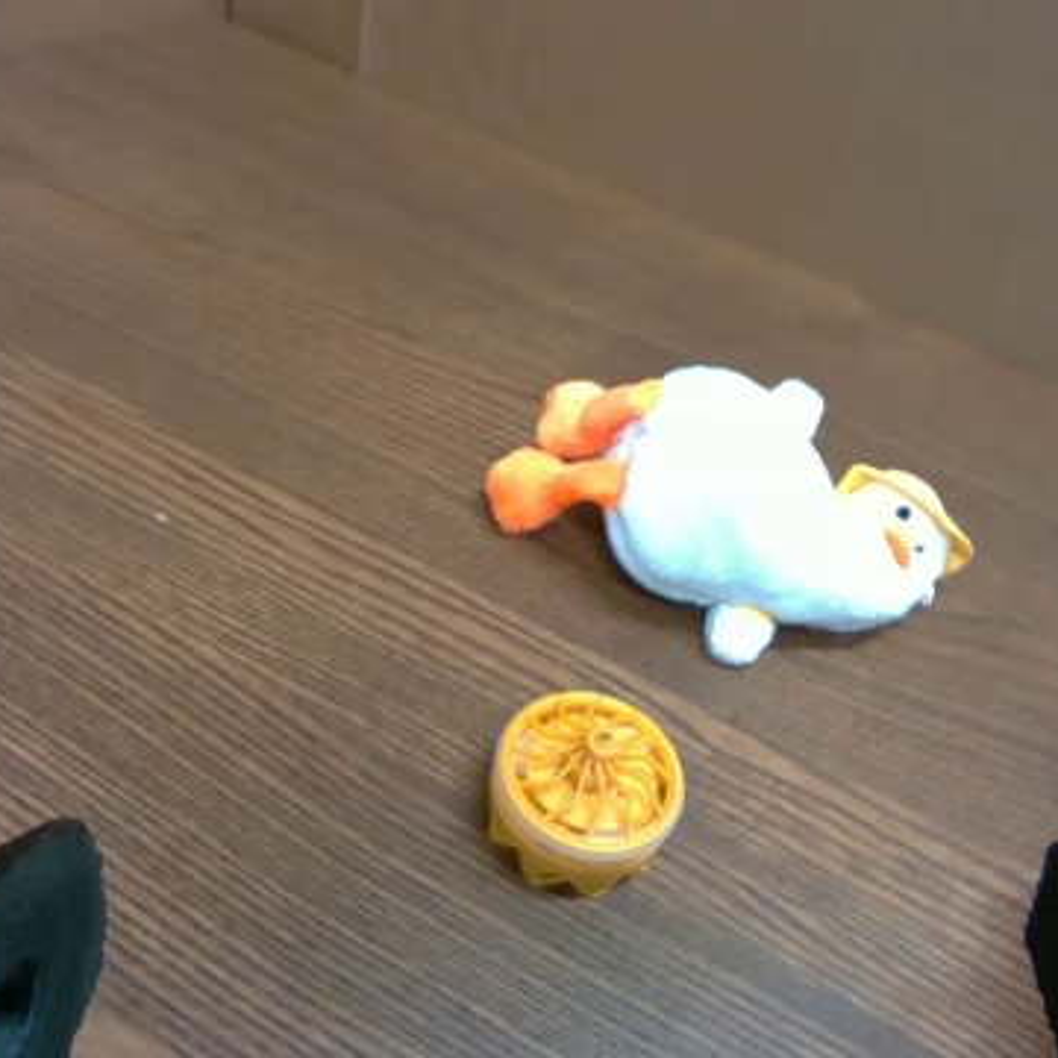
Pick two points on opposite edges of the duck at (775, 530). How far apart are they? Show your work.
True span ≈ 15.2 cm
Edges: (551, 394), (910, 612)
Apparent span = √((910 − 551)² + (612 − 394)²) = 420 px
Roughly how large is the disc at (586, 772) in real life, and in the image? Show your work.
True span ≈ 5.4 cm
Edges: (586, 692), (586, 894)
Apparent span = 894 − 692 = 202 px
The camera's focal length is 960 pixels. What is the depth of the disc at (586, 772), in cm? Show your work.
Distance from the camera = focal length × true span ÷ apparent span = 960 × 5.4 ÷ 202 = 25.7 cm
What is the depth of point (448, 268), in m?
0.48
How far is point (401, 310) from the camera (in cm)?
44.4
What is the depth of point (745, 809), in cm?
28.6
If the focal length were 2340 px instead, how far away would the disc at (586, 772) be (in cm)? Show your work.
Distance from the camera = focal length × true span ÷ apparent span = 2340 × 5.4 ÷ 202 = 62.6 cm
